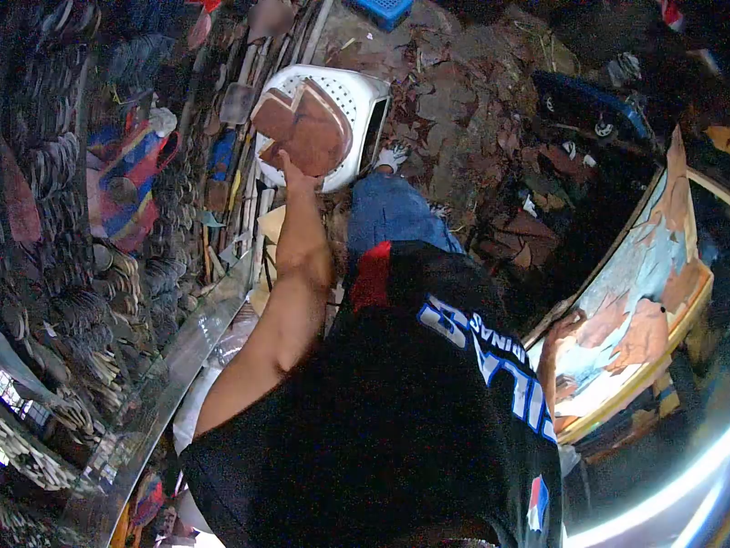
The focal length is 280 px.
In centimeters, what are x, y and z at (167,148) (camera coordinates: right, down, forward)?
(-67.5, -44.2, 72.6)

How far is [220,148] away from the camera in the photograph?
1016 mm

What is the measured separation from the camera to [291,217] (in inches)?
18.04

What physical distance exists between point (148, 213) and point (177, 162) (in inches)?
9.34

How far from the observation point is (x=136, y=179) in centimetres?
61.9

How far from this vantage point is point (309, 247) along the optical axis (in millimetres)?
395

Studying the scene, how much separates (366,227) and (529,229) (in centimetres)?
71.5

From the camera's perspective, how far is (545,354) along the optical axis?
51.9 cm

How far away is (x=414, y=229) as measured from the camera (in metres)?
0.533

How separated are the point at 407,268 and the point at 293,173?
32.3cm

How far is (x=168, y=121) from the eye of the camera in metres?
0.653

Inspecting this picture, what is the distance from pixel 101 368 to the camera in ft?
1.790

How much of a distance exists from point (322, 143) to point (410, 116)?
2.286 feet

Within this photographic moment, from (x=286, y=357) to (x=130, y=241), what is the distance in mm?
827

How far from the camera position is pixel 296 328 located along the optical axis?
24.6cm

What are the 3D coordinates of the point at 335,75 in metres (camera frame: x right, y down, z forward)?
(-0.058, -0.468, 0.539)

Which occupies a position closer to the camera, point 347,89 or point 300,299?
point 300,299

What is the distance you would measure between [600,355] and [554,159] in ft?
2.524

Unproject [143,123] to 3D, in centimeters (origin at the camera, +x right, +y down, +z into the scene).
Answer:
(-65.8, -46.2, 55.8)
